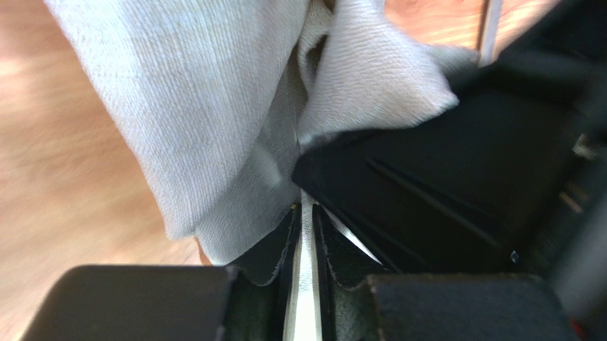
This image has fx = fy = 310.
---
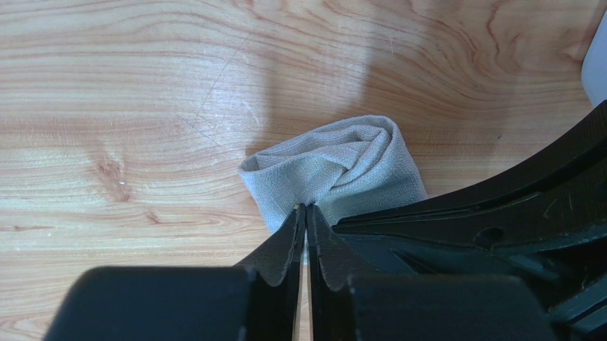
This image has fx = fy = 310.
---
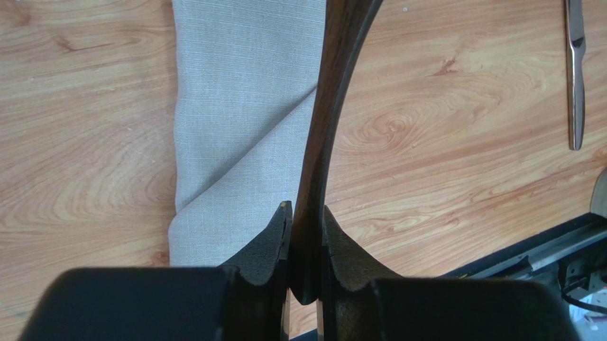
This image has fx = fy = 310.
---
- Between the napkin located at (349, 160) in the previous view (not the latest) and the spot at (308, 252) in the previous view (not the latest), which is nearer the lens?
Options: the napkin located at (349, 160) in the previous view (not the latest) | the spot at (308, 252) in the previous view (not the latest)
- the spot at (308, 252) in the previous view (not the latest)
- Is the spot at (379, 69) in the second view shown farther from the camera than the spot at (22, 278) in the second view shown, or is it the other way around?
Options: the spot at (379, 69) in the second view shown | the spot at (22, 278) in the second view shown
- the spot at (22, 278) in the second view shown
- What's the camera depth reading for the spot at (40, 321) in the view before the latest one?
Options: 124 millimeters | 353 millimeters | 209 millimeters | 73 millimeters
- 209 millimeters
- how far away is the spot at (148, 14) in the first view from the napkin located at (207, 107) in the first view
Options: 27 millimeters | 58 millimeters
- 27 millimeters
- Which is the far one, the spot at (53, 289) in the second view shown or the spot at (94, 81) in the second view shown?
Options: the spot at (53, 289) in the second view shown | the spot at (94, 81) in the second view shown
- the spot at (53, 289) in the second view shown
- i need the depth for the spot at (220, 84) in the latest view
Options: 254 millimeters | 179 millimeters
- 179 millimeters
